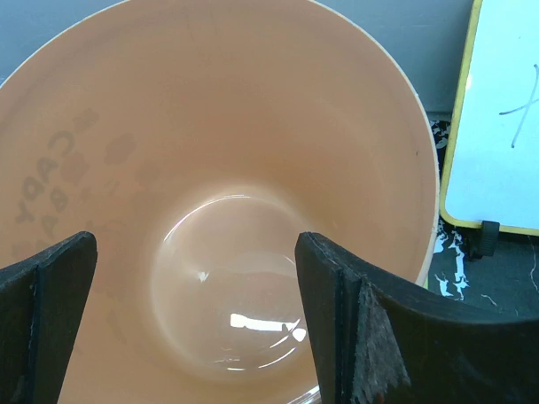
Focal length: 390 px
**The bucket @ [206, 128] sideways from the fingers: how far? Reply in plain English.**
Something like 3 millimeters to the right.

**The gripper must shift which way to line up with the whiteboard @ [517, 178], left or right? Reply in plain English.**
That's right.

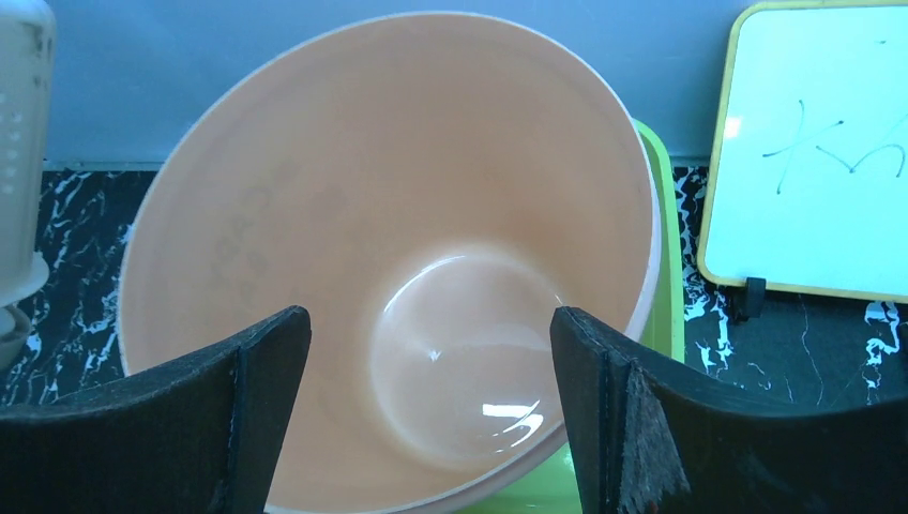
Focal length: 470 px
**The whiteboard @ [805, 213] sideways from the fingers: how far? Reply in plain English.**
Something like 280 millimeters to the right.

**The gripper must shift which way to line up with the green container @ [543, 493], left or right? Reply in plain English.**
That's right.

